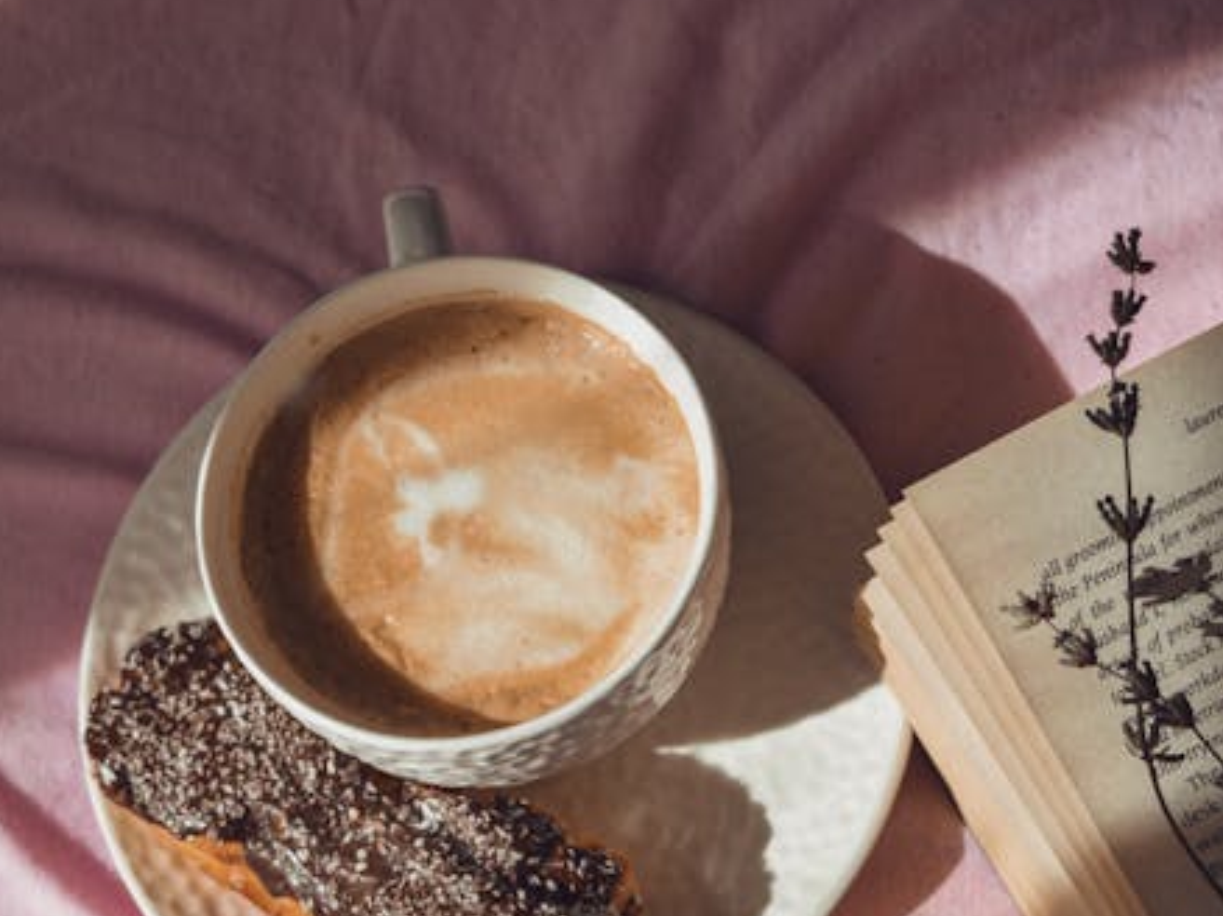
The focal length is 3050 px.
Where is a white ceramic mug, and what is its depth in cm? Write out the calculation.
Location: (291, 372)
Opposite edges: (386, 205), (571, 763)
Size in pixels = √((571 - 386)² + (763 - 205)²) = 588 px
Real size ≈ 11.0 cm
Distance from the camera = focal length · real size / size in pixels = 3050 · 11.0 / 588 = 57.1 cm
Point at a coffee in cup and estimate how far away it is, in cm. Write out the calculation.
Location: (464, 520)
Opposite edges: (235, 386), (699, 649)
Size in pixels = √((699 - 235)² + (649 - 386)²) = 533 px
Real size ≈ 10.2 cm
Distance from the camera = focal length · real size / size in pixels = 3050 · 10.2 / 533 = 58.4 cm
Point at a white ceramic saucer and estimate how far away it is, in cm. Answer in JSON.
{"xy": [657, 800], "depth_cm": 59.9}
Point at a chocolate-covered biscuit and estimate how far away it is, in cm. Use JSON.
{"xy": [367, 850], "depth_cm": 58.9}
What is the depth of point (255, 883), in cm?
59.5
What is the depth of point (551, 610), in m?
0.577
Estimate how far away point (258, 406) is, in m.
0.583
